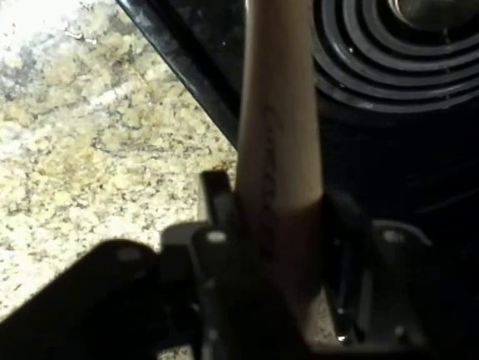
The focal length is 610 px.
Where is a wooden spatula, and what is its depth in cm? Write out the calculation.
Pixel: (277, 175)
Edges: (243, 86), (313, 86)
Apparent size = 313 - 243 = 70 px
Real size ~ 1.8 cm
Distance = focal length * real size / apparent size = 610 * 1.8 / 70 = 15.7 cm
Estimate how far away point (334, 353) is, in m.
0.09
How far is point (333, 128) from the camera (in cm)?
43.3
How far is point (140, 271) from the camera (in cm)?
11.5
